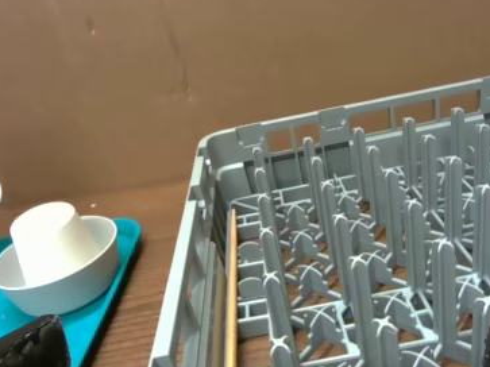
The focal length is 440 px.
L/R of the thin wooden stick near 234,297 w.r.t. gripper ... Left.
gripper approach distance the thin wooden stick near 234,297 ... 22 cm.
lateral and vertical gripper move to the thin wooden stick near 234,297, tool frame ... Left by 3 cm; down by 17 cm.
